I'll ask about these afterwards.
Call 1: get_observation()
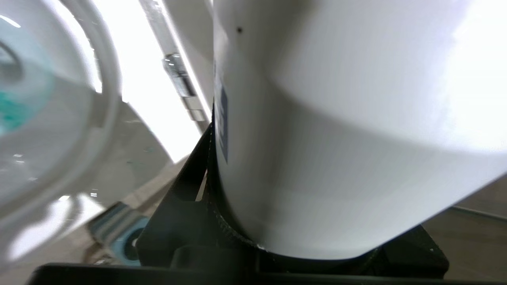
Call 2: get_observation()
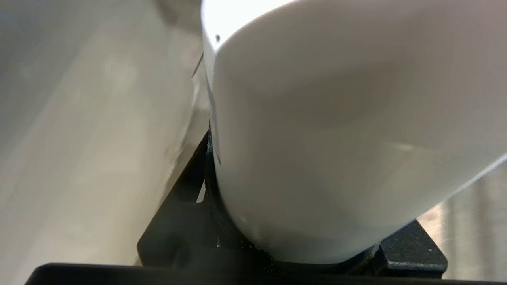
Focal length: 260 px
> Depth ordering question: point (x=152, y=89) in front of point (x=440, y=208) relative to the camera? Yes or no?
no
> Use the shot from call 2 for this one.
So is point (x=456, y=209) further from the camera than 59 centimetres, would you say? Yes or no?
no
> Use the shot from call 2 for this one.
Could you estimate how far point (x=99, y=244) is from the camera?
About 28.2 centimetres from the camera.
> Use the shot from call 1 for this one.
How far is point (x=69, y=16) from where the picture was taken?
Roughly 32.3 centimetres.
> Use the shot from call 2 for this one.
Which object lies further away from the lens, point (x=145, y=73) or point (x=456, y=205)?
Point (x=145, y=73).
